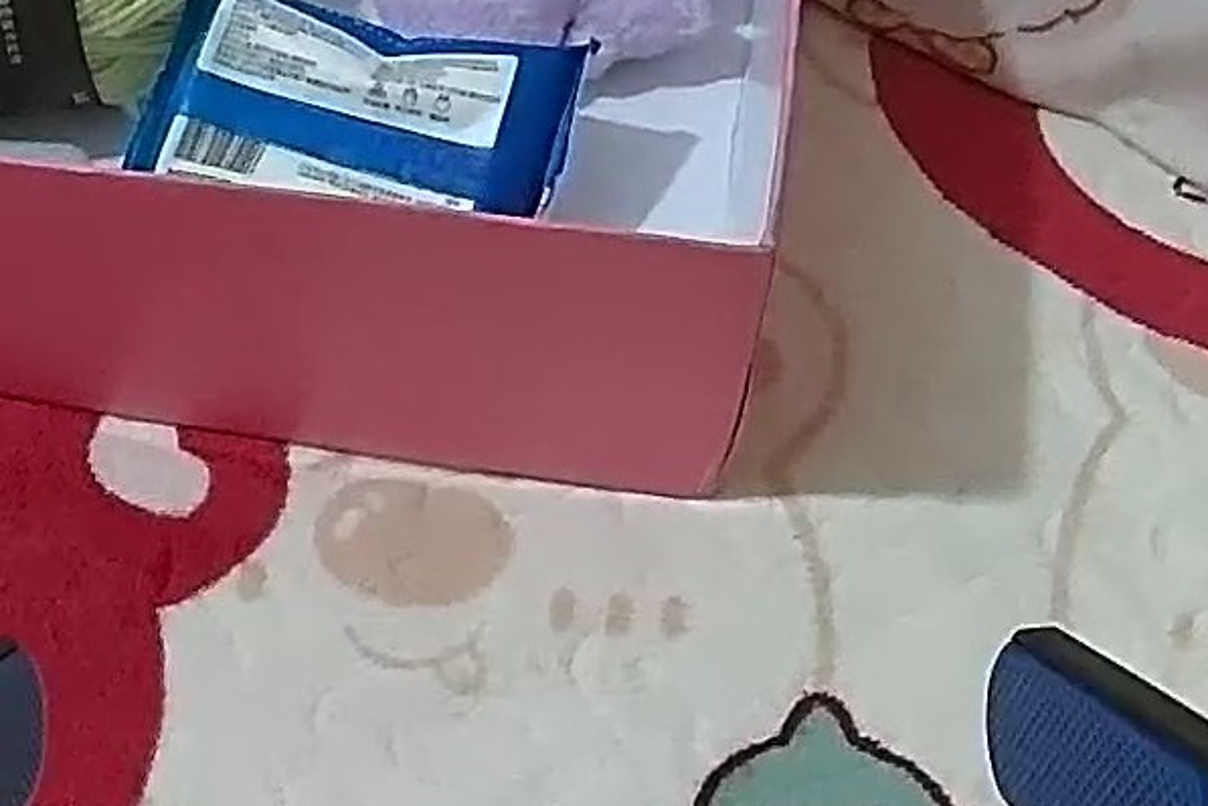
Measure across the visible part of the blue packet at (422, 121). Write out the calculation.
Physical size: about 11.3 cm
Edge pixels: (165, 68), (568, 151)
Apparent size = sqrt((568 - 165)^2 + (151 - 68)^2) = 411 px
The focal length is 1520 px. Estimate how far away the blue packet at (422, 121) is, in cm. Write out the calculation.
Distance from the camera = focal length * physical size / apparent size = 1520 * 11.3 / 411 = 41.8 cm
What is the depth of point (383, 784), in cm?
32.3
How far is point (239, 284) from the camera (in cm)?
32.2
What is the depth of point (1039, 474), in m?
0.373
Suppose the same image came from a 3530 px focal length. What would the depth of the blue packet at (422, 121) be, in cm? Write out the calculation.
Distance from the camera = focal length * physical size / apparent size = 3530 * 11.3 / 411 = 97.1 cm
